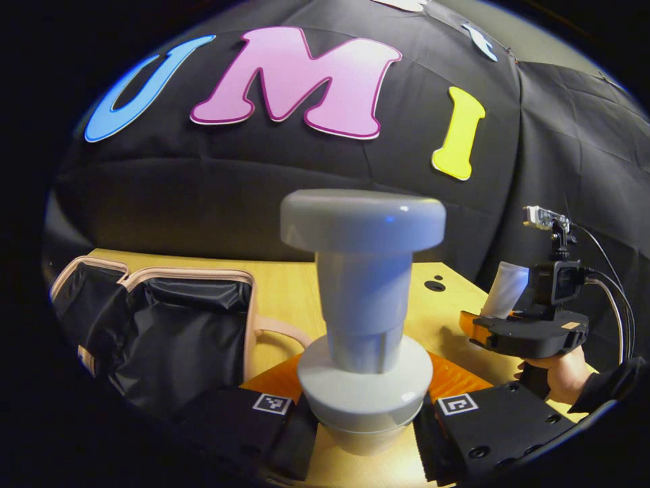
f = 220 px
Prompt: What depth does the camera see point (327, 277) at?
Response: 5.8 cm

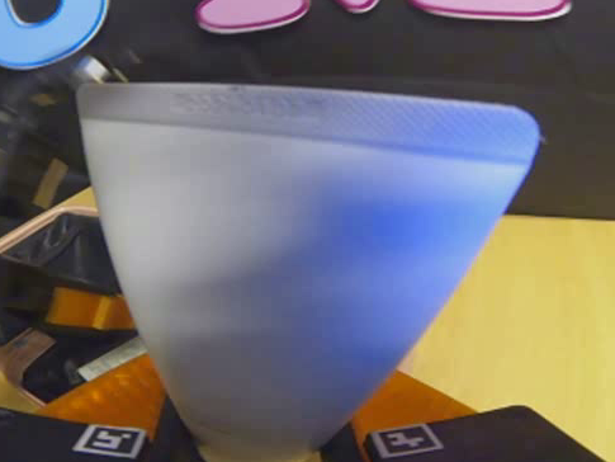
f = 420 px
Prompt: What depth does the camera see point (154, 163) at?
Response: 4.5 cm

